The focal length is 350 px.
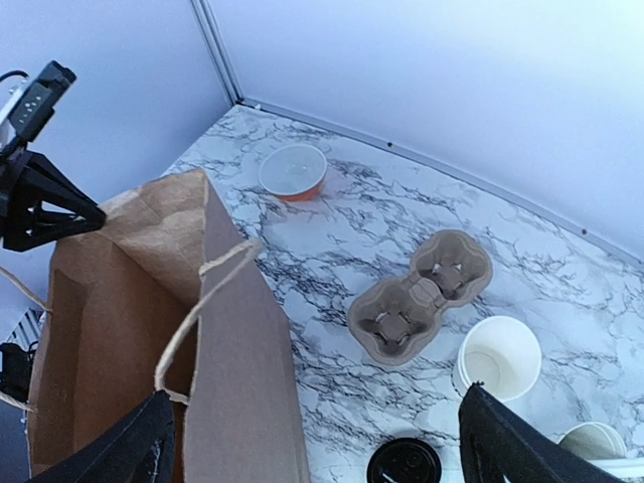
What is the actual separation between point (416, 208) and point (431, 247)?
0.366 ft

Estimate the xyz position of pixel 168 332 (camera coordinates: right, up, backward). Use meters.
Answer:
(-0.158, -0.102, -0.346)

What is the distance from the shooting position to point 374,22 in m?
0.469

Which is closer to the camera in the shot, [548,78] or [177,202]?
[177,202]

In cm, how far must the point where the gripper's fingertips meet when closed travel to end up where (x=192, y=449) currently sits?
8.1

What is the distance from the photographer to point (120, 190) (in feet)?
2.301

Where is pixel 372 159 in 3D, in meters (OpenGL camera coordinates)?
(0.110, 0.148, -0.631)

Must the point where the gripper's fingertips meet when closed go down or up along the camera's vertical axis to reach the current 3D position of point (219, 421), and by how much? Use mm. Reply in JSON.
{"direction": "down", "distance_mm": 50}

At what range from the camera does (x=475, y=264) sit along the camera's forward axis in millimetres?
451

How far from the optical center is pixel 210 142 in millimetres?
747

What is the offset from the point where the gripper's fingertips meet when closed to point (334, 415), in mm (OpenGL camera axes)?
(26, -176, -316)

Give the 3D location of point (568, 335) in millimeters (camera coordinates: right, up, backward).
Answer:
(369, -140, -397)

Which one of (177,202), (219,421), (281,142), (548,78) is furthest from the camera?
(281,142)

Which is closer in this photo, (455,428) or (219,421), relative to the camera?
(219,421)

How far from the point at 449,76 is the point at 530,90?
13.0cm

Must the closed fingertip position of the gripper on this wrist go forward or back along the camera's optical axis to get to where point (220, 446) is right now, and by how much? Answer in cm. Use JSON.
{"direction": "forward", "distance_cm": 6.8}

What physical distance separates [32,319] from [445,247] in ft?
2.722

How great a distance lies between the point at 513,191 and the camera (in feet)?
1.799

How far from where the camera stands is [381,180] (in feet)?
1.975

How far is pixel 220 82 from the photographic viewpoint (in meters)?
0.806

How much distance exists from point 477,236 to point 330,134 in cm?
35.6

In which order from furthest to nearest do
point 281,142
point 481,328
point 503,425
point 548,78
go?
point 281,142 > point 548,78 > point 481,328 > point 503,425

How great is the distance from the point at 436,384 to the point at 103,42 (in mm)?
811

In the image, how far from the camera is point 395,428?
38.6cm

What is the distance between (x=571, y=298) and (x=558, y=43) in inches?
14.32

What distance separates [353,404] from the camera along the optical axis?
1.356 feet

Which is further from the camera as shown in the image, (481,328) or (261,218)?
(261,218)
